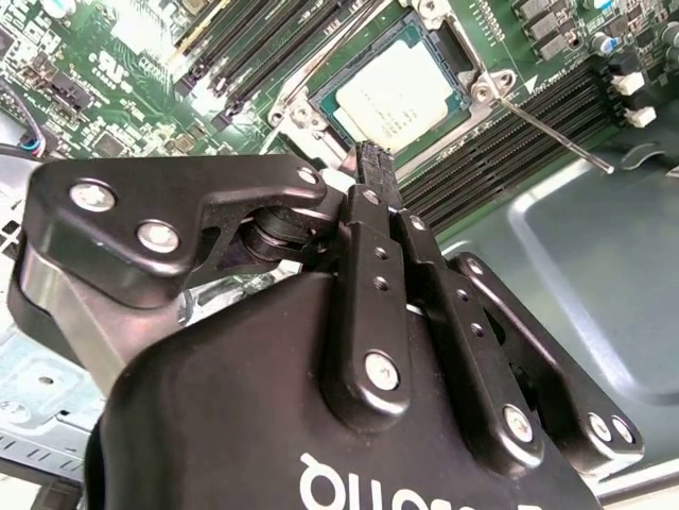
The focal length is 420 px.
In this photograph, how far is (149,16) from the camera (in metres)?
0.176

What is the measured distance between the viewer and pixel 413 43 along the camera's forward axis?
0.599 ft

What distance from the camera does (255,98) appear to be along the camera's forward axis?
0.199m

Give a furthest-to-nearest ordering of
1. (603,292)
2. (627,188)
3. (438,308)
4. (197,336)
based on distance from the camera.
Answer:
(627,188), (603,292), (438,308), (197,336)

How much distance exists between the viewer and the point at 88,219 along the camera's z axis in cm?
6.9

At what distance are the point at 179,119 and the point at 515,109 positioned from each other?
0.158 meters

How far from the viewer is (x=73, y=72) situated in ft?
0.619

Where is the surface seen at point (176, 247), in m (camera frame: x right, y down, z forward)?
(-0.029, -0.001, 0.075)

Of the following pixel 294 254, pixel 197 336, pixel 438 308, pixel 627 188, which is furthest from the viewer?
pixel 627 188

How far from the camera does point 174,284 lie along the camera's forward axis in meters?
0.074

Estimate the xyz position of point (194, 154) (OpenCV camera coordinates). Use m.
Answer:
(-0.073, -0.051, 0.216)

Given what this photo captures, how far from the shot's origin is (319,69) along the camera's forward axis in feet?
0.627

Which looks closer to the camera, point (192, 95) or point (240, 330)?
point (240, 330)

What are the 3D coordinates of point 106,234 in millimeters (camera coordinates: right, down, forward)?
(-38, -3, 69)

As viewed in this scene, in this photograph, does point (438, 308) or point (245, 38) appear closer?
point (438, 308)

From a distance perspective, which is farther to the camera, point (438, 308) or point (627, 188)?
point (627, 188)

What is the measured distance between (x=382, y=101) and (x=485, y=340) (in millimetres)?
138

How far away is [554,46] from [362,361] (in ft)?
0.606

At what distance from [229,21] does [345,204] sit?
0.356 feet

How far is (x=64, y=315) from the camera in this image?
74 mm

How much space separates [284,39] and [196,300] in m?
0.190

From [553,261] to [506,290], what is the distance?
0.096 meters

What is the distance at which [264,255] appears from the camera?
0.117m
